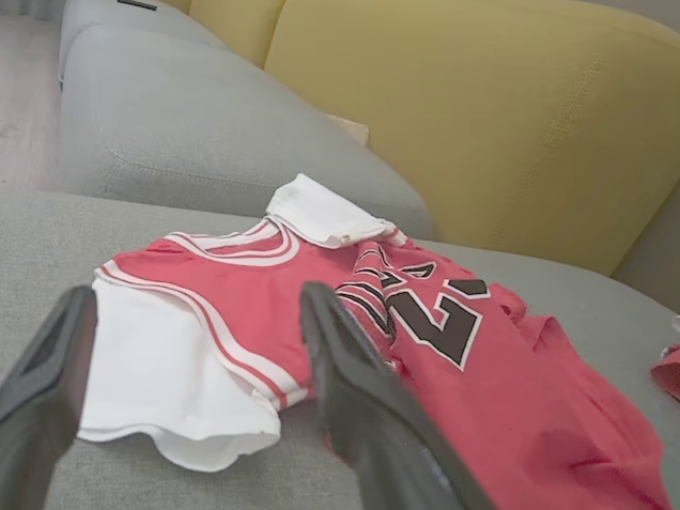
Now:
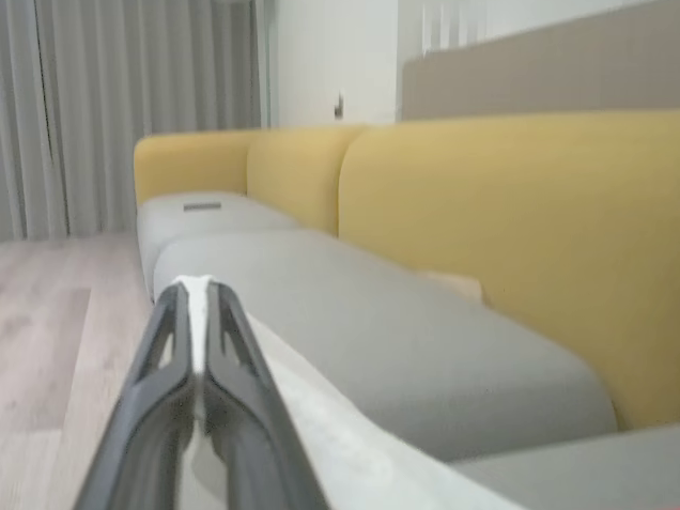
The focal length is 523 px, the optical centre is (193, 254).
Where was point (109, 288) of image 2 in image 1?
[19, 68]
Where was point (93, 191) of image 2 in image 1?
out of view
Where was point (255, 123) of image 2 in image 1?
out of view
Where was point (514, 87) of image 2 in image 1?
out of view
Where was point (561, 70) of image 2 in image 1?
out of view
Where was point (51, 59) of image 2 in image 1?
out of view
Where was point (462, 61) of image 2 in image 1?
out of view
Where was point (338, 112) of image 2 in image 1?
out of view
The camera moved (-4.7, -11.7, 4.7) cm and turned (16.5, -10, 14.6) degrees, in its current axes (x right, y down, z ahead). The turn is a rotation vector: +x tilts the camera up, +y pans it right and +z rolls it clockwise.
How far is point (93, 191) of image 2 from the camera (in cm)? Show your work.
In image 1: out of view, so can't triangulate
Depth ≈ 374.7 cm
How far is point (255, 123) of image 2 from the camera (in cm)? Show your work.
In image 1: out of view, so can't triangulate
Depth ≈ 380.5 cm
